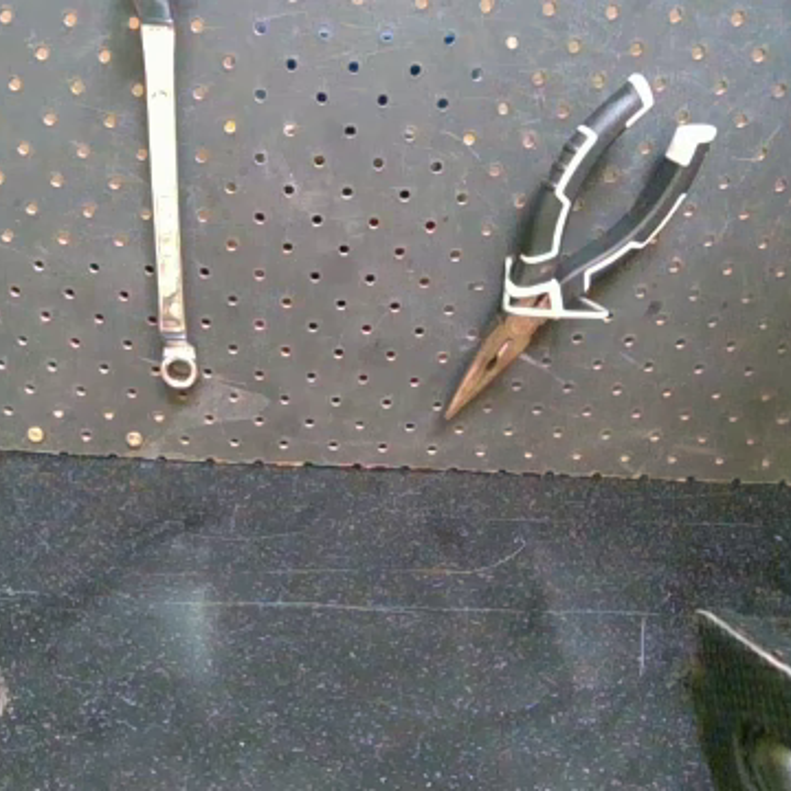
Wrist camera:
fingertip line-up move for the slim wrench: Left by 8.4 cm, then up by 6.1 cm
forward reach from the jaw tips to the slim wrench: 24.0 cm
